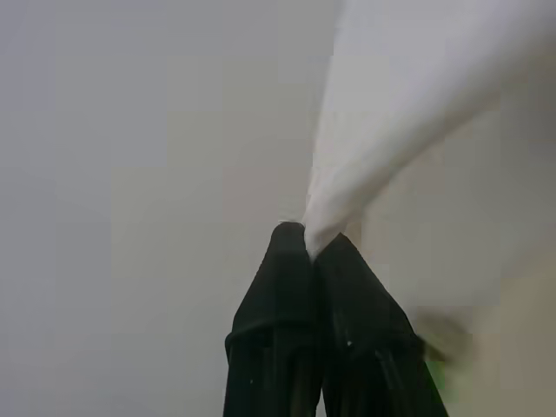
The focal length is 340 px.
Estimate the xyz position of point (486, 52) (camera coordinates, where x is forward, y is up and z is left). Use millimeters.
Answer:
(143, 67, -89)

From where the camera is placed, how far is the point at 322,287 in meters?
0.07

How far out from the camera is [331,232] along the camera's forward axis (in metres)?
0.08

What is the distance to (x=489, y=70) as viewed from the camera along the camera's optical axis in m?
0.15

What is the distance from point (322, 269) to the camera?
6.9 cm

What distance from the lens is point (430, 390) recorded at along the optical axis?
5.7cm

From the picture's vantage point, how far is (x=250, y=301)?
0.219 feet

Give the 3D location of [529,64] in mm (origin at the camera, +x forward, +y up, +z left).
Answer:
(152, 66, -114)

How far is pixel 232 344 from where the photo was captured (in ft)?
0.20

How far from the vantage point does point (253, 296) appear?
68mm

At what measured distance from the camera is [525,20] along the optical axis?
0.458 ft
